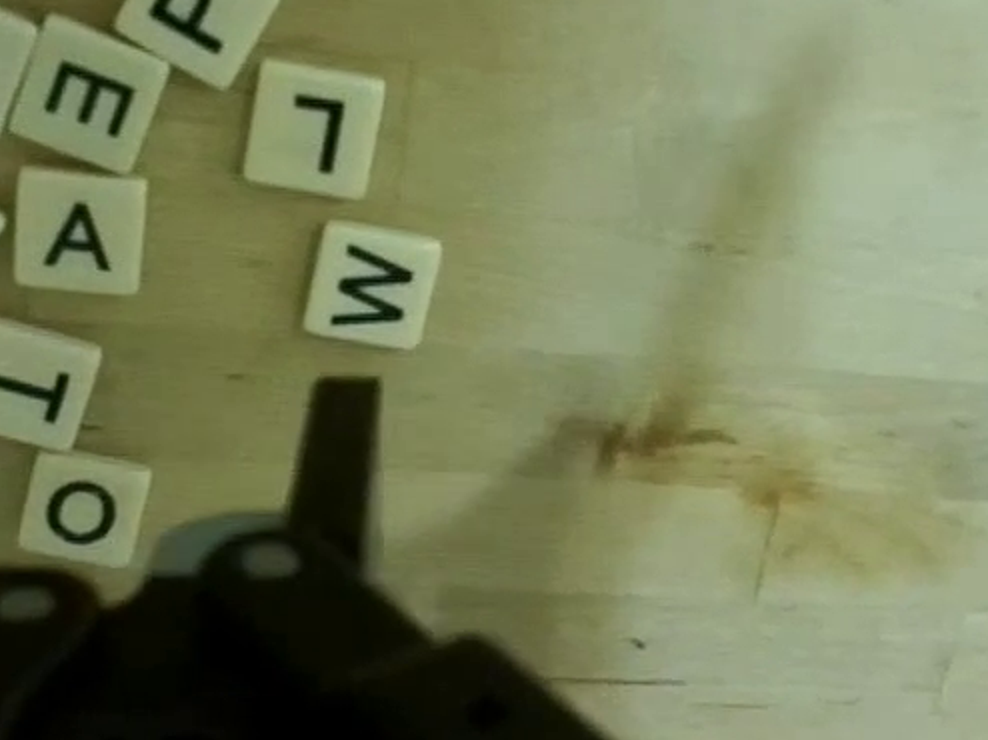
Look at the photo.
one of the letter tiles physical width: 1.9 centimetres
